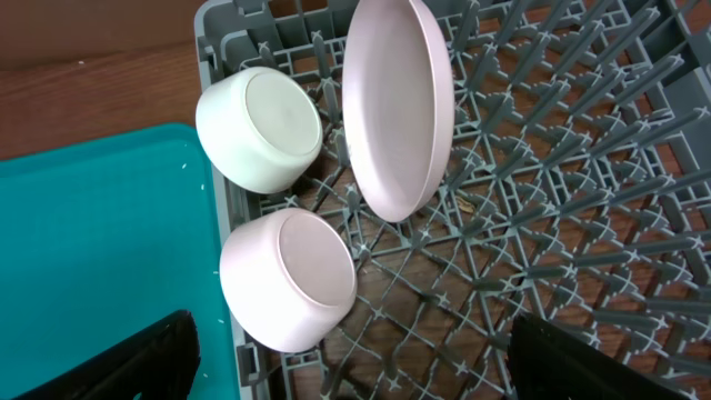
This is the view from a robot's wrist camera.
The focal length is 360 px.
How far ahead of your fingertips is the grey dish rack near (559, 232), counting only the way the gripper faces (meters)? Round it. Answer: about 0.25 meters
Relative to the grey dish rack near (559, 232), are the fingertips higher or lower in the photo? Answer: lower
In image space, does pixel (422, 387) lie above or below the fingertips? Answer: below
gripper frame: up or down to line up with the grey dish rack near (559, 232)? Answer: down
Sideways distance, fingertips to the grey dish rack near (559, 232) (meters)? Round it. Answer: right by 0.21 meters
